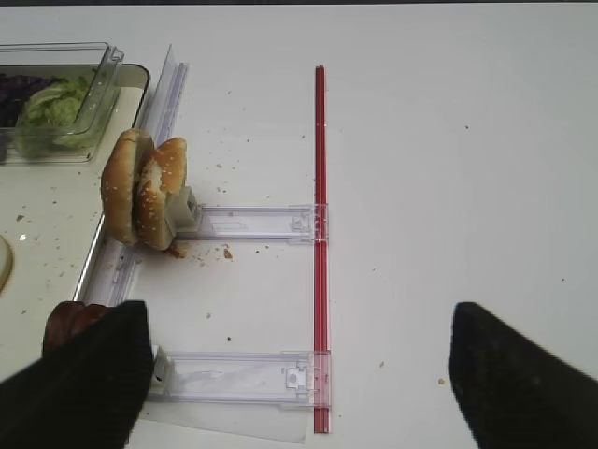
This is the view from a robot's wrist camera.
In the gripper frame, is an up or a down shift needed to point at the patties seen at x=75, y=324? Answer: down
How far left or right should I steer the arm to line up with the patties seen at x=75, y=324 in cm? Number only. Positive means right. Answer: -14
